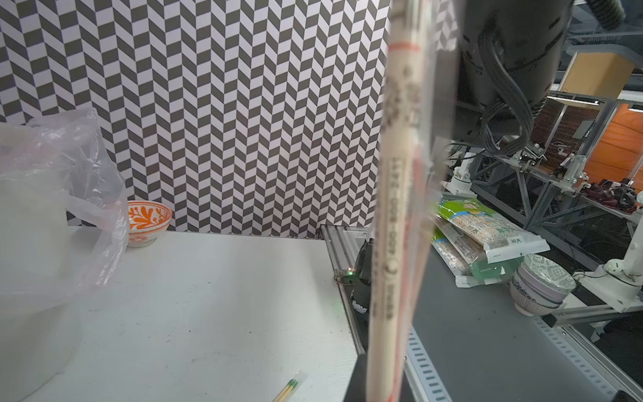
(1) Where along the depth axis is the spot at pixel 342,136, counting from the camera (meters)? Roughly is fine.
Solution: 0.69 m
(2) Depth to the spot at pixel 265,236, please. Report lengths in meters. Roughly is fine.
Solution: 0.70 m
(3) Which of the two, the spot at pixel 267,394 or the spot at pixel 168,129, is further from the camera?
Solution: the spot at pixel 168,129
(4) Work out whether the spot at pixel 152,195 or the spot at pixel 322,358 is the more distant one.
Solution: the spot at pixel 152,195
